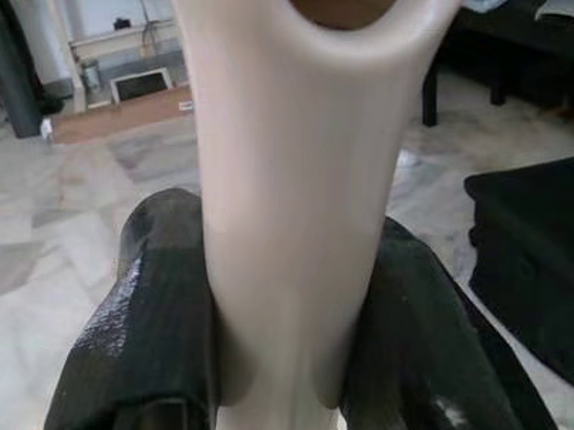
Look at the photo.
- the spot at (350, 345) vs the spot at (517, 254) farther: the spot at (517, 254)
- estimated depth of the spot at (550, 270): 900 mm
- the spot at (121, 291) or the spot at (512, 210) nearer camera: the spot at (121, 291)
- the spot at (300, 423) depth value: 87 mm
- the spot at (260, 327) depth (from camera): 71 mm
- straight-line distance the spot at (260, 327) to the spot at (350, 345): 13 mm
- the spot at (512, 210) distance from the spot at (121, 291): 964 mm
